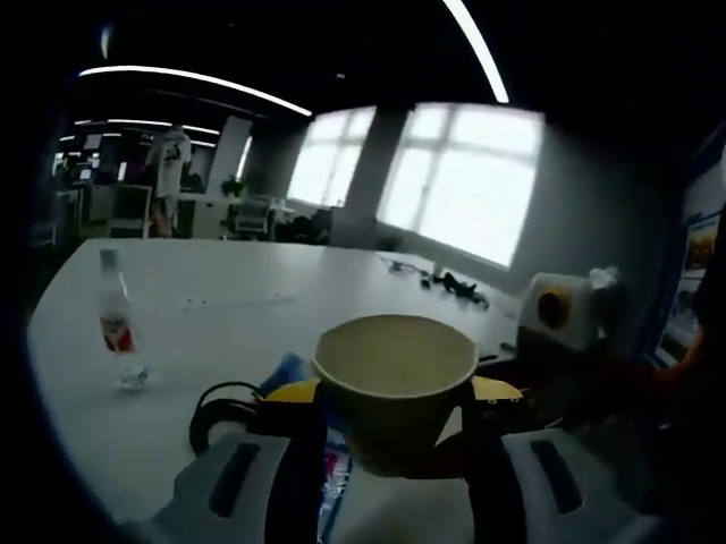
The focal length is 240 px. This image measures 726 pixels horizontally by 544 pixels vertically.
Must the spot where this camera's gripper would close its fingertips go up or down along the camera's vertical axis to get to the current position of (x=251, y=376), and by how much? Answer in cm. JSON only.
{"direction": "down", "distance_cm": 8.9}

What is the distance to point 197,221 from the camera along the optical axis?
7.215 feet

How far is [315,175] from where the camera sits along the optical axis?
3648 mm

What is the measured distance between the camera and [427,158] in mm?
2542

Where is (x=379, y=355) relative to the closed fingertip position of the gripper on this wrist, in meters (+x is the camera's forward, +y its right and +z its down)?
(0.009, -0.002, -0.007)

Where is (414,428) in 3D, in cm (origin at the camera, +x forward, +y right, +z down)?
(8.6, 1.1, 6.3)

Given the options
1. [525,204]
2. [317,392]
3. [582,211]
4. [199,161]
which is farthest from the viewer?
[199,161]

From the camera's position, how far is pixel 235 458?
0.045 meters

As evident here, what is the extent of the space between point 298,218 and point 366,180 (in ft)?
3.547

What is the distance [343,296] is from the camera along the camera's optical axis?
70.4 centimetres

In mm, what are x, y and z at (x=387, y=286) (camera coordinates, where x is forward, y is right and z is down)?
(943, 1, 26)

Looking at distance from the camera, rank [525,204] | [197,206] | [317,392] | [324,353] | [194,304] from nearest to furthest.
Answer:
[317,392] → [324,353] → [194,304] → [525,204] → [197,206]

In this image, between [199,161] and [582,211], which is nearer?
[582,211]

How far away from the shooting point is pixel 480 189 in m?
2.223

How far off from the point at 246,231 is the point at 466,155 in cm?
288.5

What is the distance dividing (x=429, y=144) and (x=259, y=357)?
2.874m

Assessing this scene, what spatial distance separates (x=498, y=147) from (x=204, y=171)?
216.23 inches

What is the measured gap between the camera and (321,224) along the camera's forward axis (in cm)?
284.0

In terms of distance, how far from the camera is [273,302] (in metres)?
0.524

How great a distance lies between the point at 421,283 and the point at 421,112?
259.0 centimetres

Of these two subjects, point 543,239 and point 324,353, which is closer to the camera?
point 324,353

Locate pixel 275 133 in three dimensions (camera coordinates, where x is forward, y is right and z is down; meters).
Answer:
(4.454, -2.649, -3.453)

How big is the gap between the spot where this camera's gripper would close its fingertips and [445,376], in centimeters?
3.4

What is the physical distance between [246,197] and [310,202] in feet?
3.984

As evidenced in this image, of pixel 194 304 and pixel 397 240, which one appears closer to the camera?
pixel 194 304

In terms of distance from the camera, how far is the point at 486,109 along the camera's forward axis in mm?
2060

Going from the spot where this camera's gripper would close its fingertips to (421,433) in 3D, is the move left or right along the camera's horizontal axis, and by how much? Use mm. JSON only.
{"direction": "right", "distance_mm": 18}
